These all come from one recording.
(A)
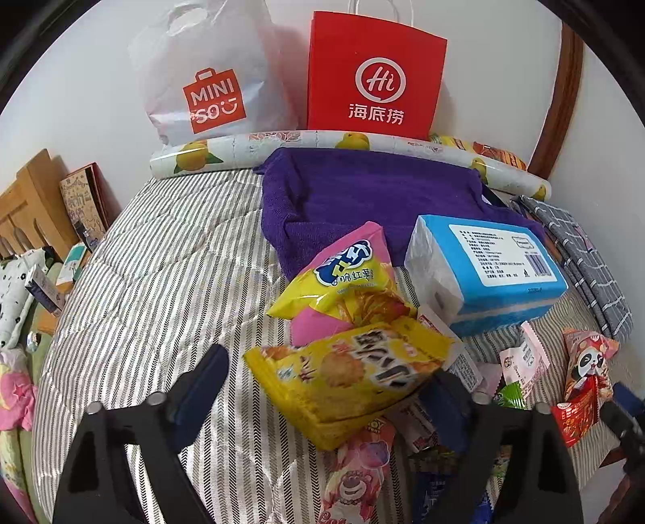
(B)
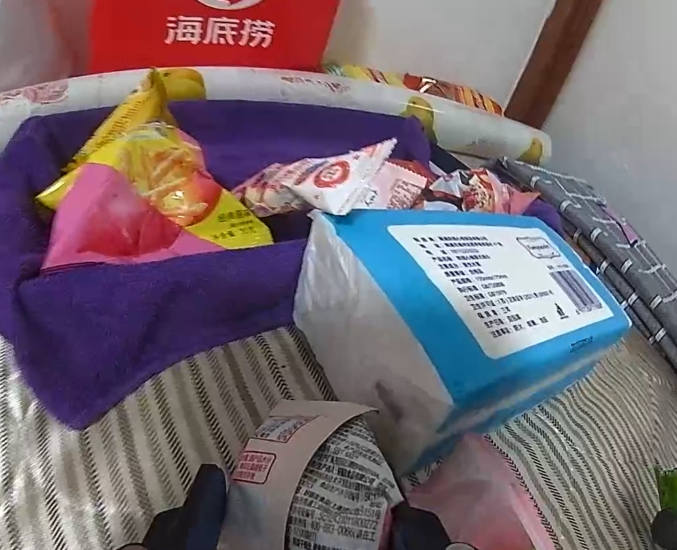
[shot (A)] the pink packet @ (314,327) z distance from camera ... 13 cm
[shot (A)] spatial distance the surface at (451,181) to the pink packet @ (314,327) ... 36 cm
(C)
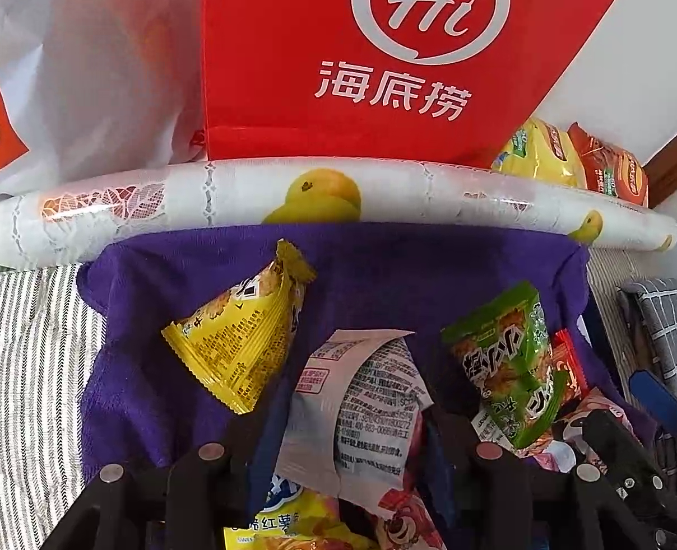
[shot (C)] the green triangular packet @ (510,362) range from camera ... 16 cm
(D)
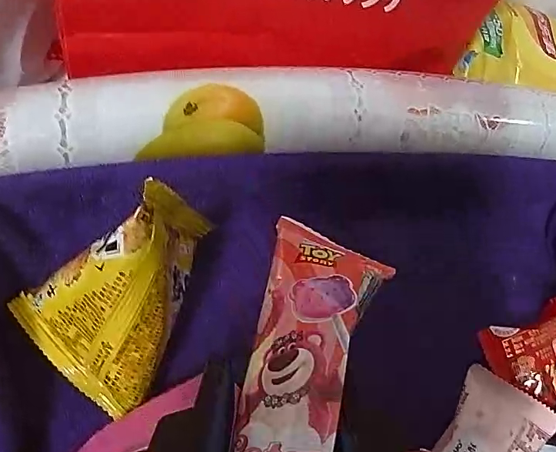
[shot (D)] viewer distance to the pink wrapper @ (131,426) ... 14 cm
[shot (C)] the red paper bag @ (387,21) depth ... 14 cm
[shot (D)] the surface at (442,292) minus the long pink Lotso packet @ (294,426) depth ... 13 cm
